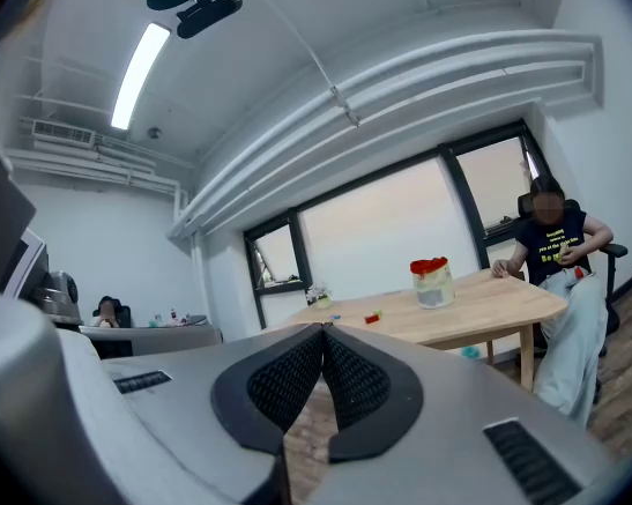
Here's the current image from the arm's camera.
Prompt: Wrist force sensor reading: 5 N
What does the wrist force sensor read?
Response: The wrist force sensor reads 5 N.

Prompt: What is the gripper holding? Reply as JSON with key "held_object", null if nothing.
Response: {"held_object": null}

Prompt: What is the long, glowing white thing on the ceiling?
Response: It is a ceiling light.

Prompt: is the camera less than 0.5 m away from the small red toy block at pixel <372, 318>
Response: no

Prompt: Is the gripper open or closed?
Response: The gripper looks closed, with its fingertips meeting.

